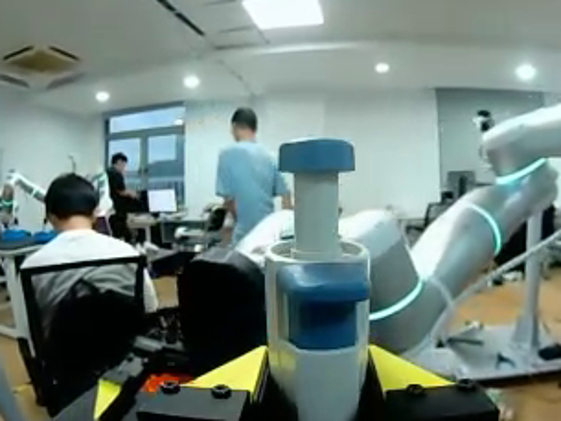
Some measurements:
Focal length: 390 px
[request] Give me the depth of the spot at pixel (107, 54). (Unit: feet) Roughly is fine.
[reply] 12ft
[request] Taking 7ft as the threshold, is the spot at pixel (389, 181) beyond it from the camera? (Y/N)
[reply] Y
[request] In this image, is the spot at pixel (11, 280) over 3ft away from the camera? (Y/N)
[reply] Y
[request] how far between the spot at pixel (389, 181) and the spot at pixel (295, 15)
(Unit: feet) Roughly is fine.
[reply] 9ft
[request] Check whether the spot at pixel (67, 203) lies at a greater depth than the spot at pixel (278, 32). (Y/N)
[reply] N
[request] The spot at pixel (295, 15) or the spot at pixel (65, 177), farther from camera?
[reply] The spot at pixel (295, 15)
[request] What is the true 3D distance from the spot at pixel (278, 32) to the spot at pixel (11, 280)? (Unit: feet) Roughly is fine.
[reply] 11ft
